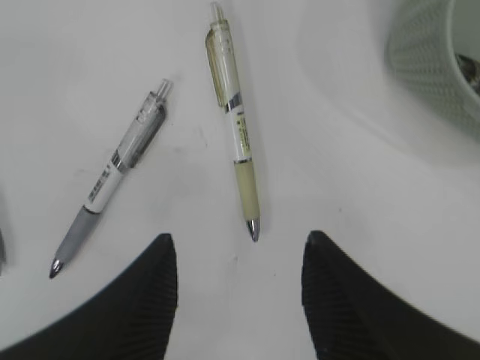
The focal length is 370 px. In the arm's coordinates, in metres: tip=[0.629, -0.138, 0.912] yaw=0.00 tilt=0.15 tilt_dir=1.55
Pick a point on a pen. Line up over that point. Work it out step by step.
Pen: at (148, 120)
Where the gripper would land: (233, 157)
Error right in the picture ≈ -0.051 m
Error up in the picture ≈ 0.023 m
Picture right, in the arm's axes = (cos(yaw), sin(yaw)) = (cos(0.00), sin(0.00)) = (1.000, 0.000)
Picture up, in the arm's axes = (-sin(yaw), cos(yaw)) = (0.000, 1.000)
Move = error right × picture right + error up × picture up = -0.051 × (1.000, 0.000) + 0.023 × (0.000, 1.000) = (-0.051, 0.023) m
Target = tip + move = (0.629, -0.138) + (-0.051, 0.023) = (0.578, -0.115) m
Length of the move = √((-0.051)² + 0.023²) = 0.056 m
Lined up before the move (within 0.02 m)? 0.056 ≥ 0.02, so no
